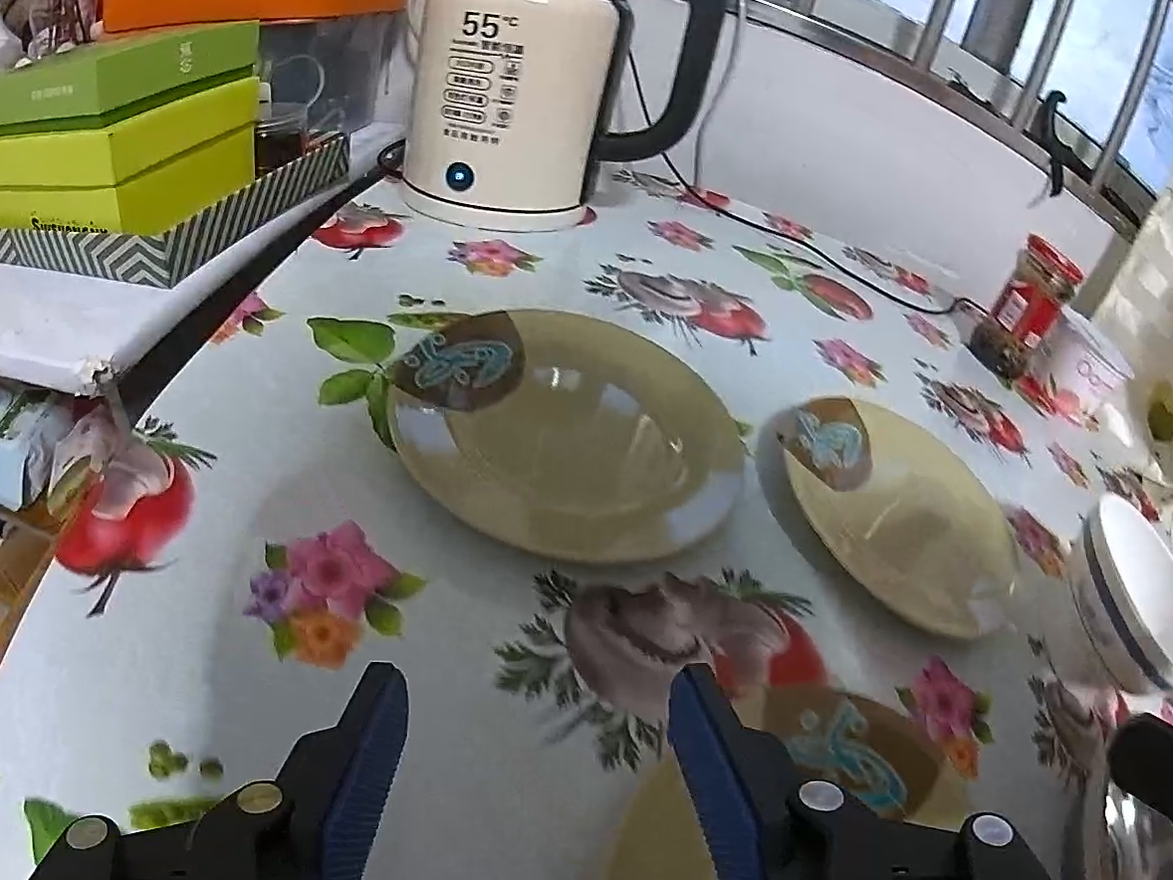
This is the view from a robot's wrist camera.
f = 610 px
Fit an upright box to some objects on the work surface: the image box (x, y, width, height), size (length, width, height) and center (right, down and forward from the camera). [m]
- beige plate: [388, 311, 358, 251], [0.143, 0.135, 0.018], [-0.006, -0.005, 0.258] m

